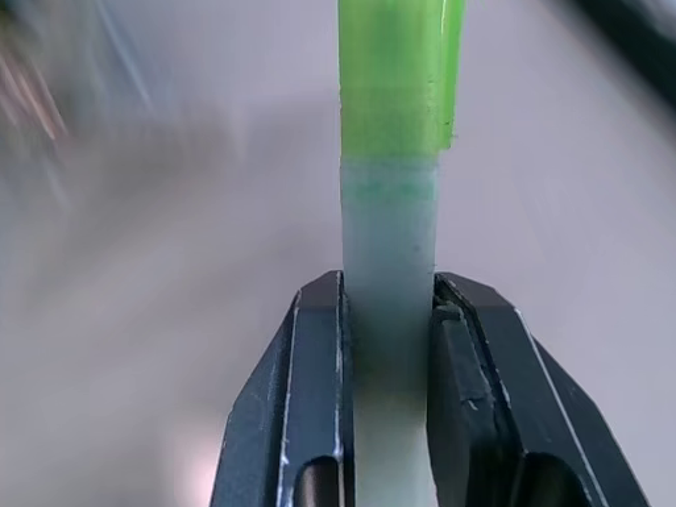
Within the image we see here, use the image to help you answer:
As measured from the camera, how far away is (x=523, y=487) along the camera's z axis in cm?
6.0

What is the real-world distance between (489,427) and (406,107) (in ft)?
0.15

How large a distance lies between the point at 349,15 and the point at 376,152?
2.0 cm

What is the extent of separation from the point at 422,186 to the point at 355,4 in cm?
2.8

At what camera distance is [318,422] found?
6.1 cm

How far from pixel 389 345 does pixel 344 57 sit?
4.5cm

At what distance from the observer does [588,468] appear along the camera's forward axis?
57 mm

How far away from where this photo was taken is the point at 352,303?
8.3 centimetres

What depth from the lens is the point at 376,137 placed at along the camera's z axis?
7.6 centimetres

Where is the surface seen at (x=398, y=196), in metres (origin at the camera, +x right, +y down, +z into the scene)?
(0.009, -0.008, 0.078)

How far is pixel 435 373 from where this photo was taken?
3.14 inches

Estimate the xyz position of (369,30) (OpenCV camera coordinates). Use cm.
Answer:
(0.4, -3.1, 7.2)

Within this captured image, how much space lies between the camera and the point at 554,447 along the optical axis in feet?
0.19

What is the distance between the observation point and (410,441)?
0.09 metres

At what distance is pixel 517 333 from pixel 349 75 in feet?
0.14

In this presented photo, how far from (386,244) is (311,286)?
16mm

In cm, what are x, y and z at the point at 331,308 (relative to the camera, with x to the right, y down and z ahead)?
(-0.1, 0.8, 7.8)

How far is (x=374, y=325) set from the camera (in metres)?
0.08
